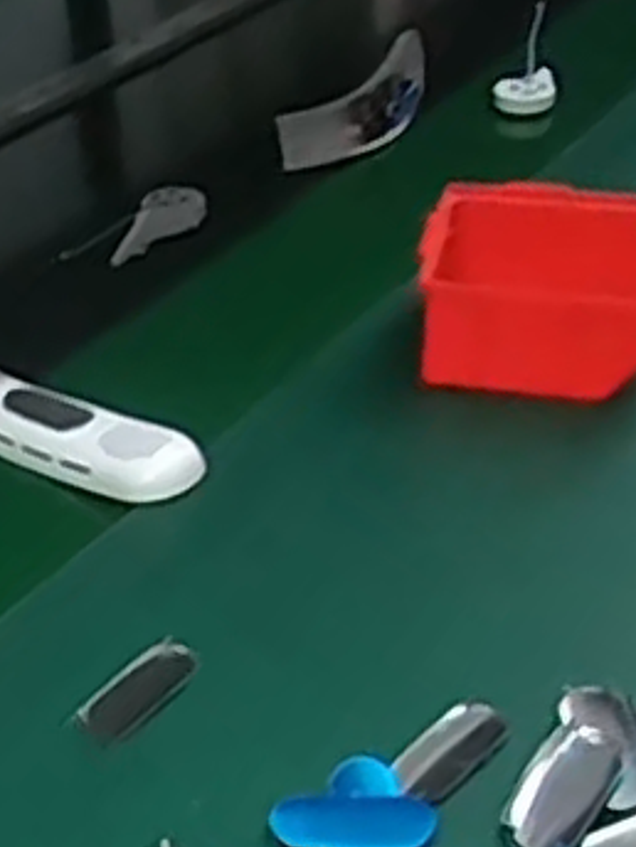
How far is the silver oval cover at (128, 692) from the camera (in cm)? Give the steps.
Edge pixels: (88, 736), (191, 650)
Physical size ≈ 5.7 cm
Apparent size = √((191 − 88)² + (736 − 650)²) = 134 px
Focal length ≈ 1400 px
Distance = focal length × physical size / apparent size = 1400 × 5.7 / 134 = 59.6 cm
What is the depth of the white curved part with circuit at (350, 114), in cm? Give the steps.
Edge pixels: (281, 165), (425, 66)
Physical size ≈ 13.5 cm
Apparent size = √((425 − 281)² + (165 − 66)²) = 175 px
Distance = focal length × physical size / apparent size = 1400 × 13.5 / 175 = 108.0 cm
